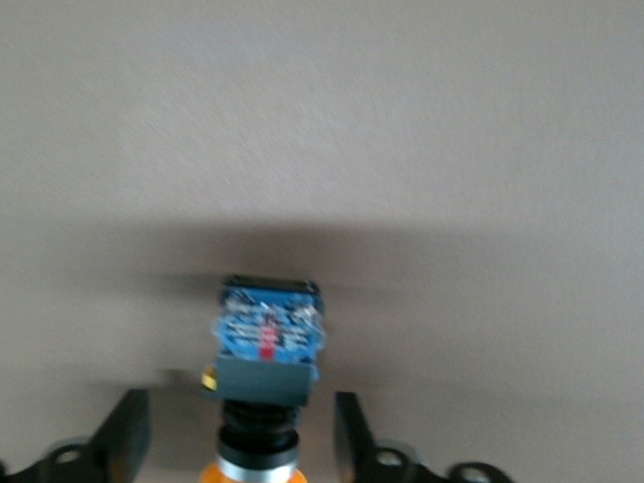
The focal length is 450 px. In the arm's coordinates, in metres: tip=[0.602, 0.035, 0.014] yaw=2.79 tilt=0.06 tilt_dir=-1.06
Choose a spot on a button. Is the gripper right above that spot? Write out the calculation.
Button: pixel (254, 480)
Going straight down, the gripper lands at: (244, 413)
Offset right in the image ≈ 0.005 m
Offset up in the image ≈ -0.015 m
Image right, in the arm's axes = (cos(yaw), sin(yaw)) = (cos(2.79), sin(2.79)) = (-0.939, 0.344)
Image up, in the arm's axes = (-sin(yaw), cos(yaw)) = (-0.344, -0.939)
Move = offset right · image right + offset up · image up = 0.005 · (-0.939, 0.344) + (-0.015) · (-0.344, -0.939) = (0.000, 0.016) m
New position = tip + move = (0.602, 0.035) + (0.000, 0.016) = (0.602, 0.051) m
Distance to move = √(0.000² + 0.016²) = 0.016 m
Lined up (within 0.02 m)? 0.016 < 0.02, so yes
